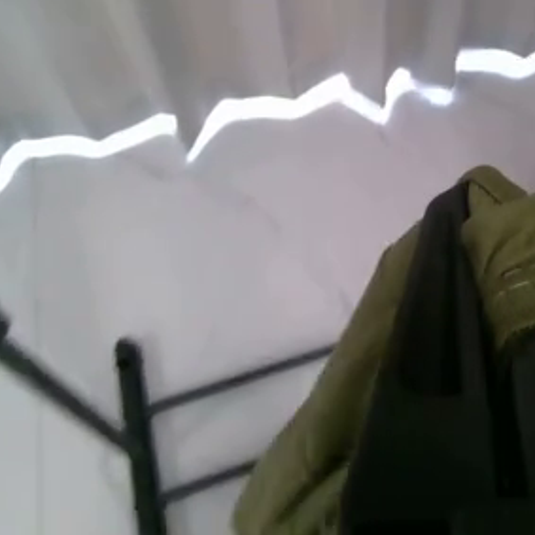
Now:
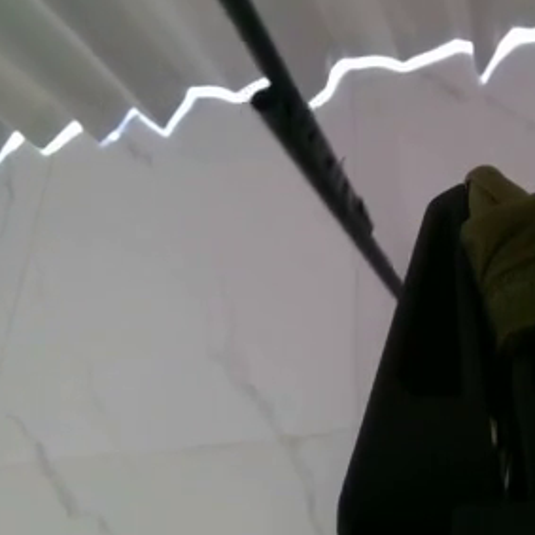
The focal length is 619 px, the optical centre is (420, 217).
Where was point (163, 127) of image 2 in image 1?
out of view
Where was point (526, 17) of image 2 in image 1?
[233, 88]
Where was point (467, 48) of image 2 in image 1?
[171, 124]
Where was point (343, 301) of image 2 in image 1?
[22, 434]
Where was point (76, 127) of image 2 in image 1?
out of view
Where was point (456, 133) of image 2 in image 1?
[163, 216]
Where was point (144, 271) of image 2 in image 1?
out of view
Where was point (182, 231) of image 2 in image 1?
out of view
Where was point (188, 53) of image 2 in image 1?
out of view
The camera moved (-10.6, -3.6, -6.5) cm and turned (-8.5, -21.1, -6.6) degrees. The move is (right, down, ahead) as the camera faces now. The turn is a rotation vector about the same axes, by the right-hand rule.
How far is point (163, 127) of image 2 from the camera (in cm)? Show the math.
Same point in image 1: out of view, so can't triangulate
Depth by eye ≈ 154.6 cm
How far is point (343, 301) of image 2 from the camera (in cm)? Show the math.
Same point in image 1: (22, 434)
Lens distortion: too large to triangulate
Depth by eye ≈ 124.8 cm
